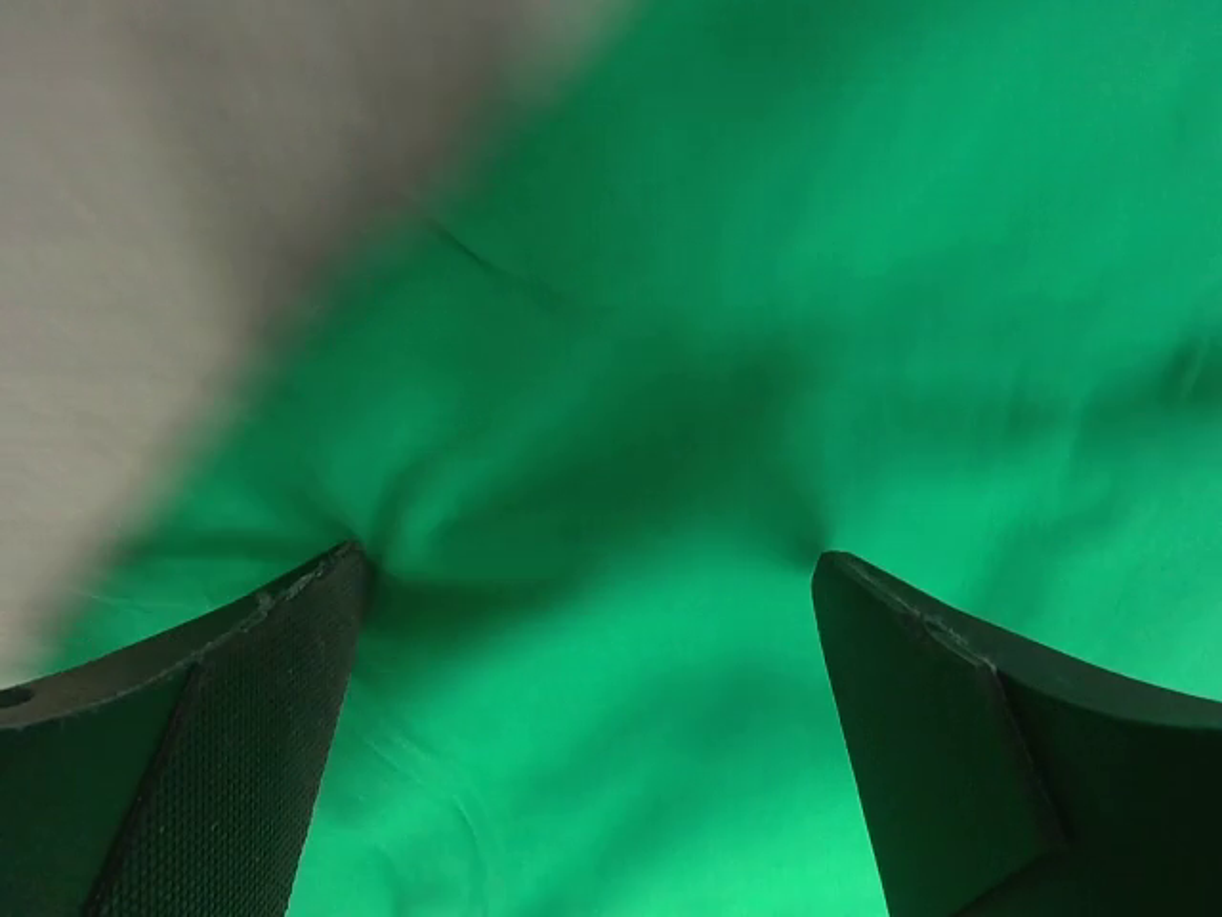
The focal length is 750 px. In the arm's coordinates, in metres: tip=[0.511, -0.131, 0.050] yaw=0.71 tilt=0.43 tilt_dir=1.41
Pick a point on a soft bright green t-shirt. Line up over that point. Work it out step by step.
Soft bright green t-shirt: at (846, 276)
Spot straight below the gripper: (582, 527)
Gap right in the picture ≈ 0.055 m
Gap up in the picture ≈ 0.047 m
Picture right, in the arm's axes = (cos(yaw), sin(yaw)) = (cos(0.71), sin(0.71)) = (0.758, 0.652)
Picture up, in the arm's axes = (-sin(yaw), cos(yaw)) = (-0.652, 0.758)
Move = gap right * picture right + gap up * picture up = 0.055 * (0.758, 0.652) + 0.047 * (-0.652, 0.758) = (0.011, 0.071) m
New position = tip + move = (0.511, -0.131) + (0.011, 0.071) = (0.522, -0.060) m
Distance to move = sqrt(0.011^2 + 0.071^2) = 0.072 m
Lined up before moving (within 0.02 m)? 0.072 >= 0.02, so no
